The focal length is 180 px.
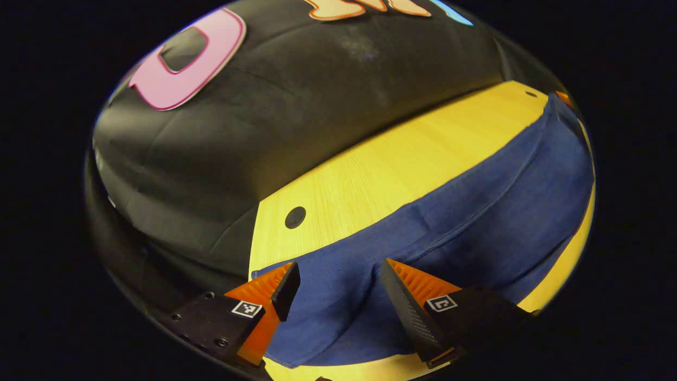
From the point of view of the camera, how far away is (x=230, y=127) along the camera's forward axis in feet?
0.913

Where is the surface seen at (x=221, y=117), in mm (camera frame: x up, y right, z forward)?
(163, -227, 252)

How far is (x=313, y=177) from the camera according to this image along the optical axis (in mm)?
390

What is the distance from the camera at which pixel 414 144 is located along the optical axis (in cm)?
29.5

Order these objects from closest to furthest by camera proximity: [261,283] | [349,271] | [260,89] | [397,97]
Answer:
[261,283] < [349,271] < [260,89] < [397,97]

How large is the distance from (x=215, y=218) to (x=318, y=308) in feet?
1.578

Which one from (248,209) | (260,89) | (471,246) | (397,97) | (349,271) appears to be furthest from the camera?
(248,209)

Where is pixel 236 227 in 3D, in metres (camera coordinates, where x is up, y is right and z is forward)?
(-0.138, -0.333, 0.486)

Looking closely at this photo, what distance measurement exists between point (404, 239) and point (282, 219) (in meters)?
0.245

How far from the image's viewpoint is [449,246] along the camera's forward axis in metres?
0.143

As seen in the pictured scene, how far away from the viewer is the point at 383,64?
24.3cm

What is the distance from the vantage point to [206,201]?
400 millimetres

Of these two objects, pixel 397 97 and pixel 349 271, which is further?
pixel 397 97

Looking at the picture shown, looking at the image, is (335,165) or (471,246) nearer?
(471,246)

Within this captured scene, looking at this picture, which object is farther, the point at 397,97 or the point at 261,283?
the point at 397,97

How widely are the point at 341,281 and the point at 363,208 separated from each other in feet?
0.393

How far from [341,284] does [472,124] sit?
394mm

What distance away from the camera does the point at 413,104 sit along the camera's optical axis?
339 millimetres

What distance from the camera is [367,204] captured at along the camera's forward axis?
250mm

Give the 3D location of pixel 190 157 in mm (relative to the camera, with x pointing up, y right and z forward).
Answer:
(89, -344, 287)

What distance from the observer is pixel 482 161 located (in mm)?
180

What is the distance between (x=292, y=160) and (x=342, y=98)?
19.8cm

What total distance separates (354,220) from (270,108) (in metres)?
0.274
